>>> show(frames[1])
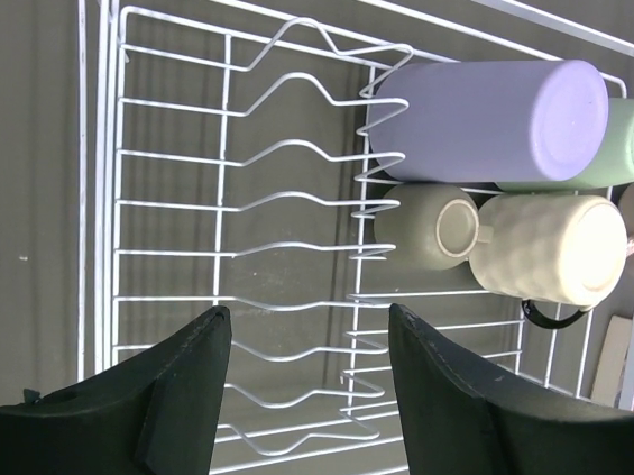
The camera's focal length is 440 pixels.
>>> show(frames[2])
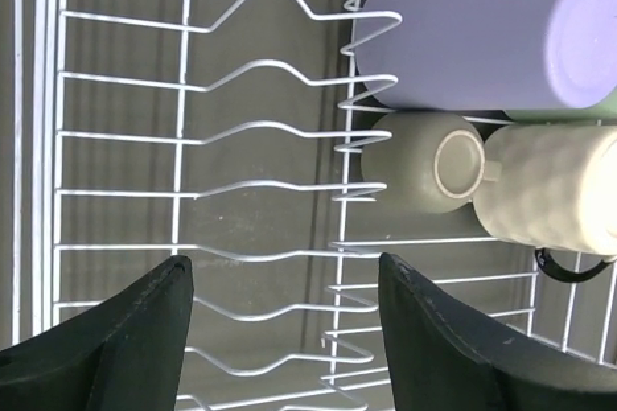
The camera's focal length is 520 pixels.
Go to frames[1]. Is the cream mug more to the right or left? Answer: right
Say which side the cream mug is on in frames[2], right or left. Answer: right
